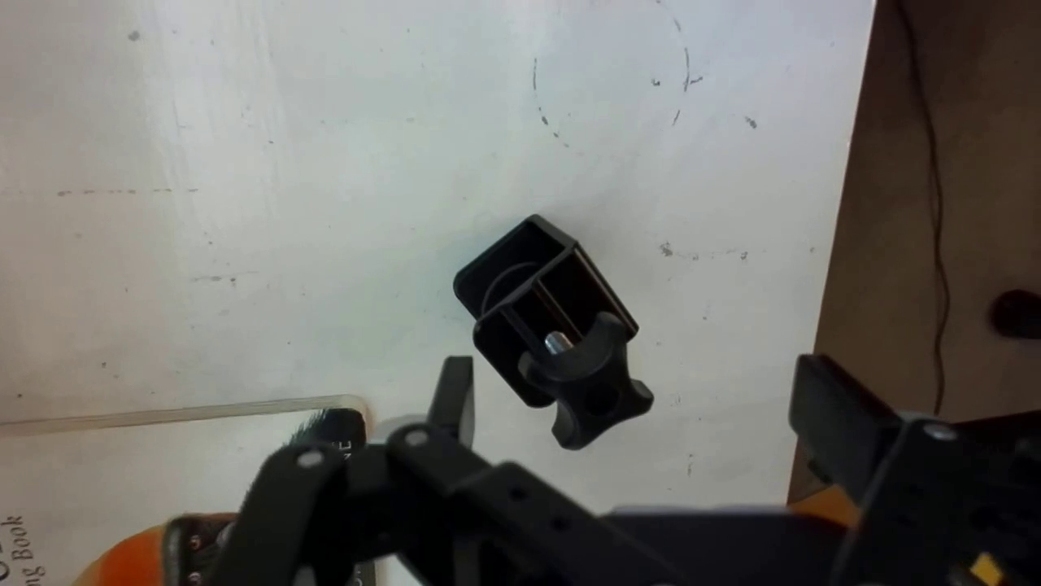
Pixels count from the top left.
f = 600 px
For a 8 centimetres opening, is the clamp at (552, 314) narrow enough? yes
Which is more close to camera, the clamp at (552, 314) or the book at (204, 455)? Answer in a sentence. Of the clamp at (552, 314) and the book at (204, 455), the camera is closer to the clamp.
